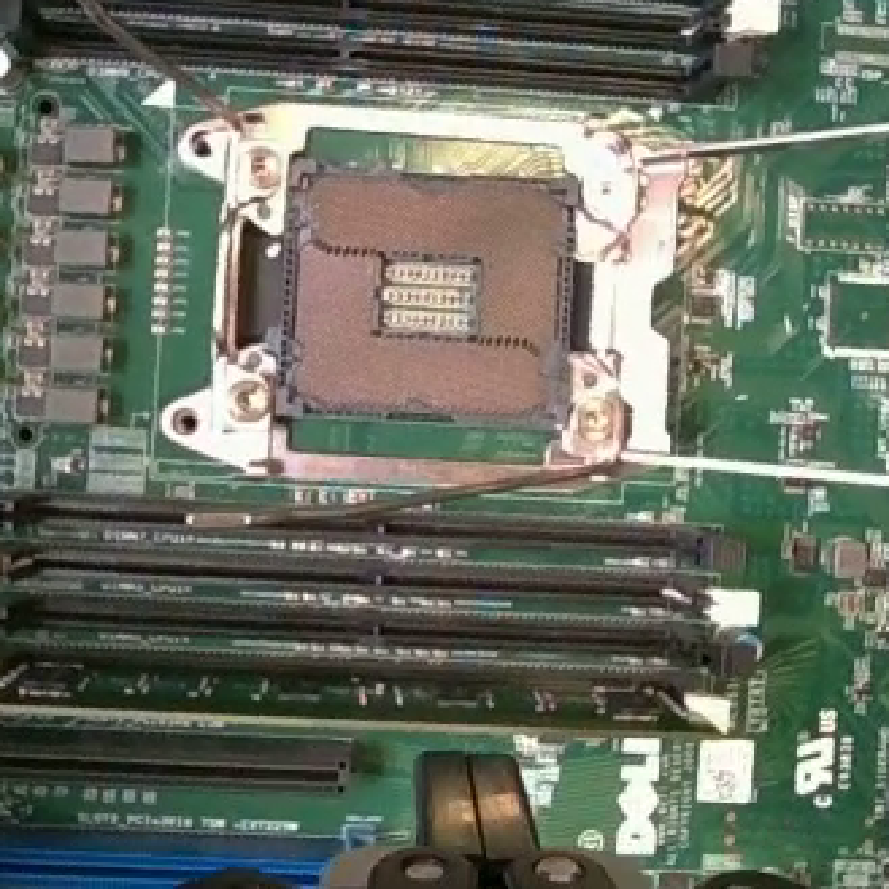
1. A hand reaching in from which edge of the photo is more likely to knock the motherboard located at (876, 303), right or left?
right
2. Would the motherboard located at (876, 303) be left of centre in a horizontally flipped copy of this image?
yes
